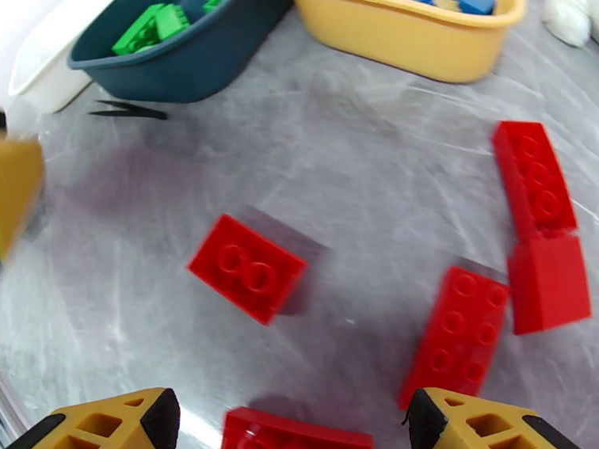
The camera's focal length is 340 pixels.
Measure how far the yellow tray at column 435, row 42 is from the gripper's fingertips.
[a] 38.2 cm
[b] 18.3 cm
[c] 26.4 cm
b
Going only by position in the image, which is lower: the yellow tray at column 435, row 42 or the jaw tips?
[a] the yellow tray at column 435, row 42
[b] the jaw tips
b
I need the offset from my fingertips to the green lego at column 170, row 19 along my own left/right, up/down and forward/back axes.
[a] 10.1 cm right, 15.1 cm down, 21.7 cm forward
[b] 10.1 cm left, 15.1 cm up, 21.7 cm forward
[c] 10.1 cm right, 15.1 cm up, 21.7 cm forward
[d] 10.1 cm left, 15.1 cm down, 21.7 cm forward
b
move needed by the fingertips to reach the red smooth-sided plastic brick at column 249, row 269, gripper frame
2.0 cm left, 0.7 cm up, 6.7 cm forward.
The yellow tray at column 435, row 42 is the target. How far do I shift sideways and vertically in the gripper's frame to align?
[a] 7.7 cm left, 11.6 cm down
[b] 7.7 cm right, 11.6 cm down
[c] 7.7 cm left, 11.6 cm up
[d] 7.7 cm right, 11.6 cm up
d
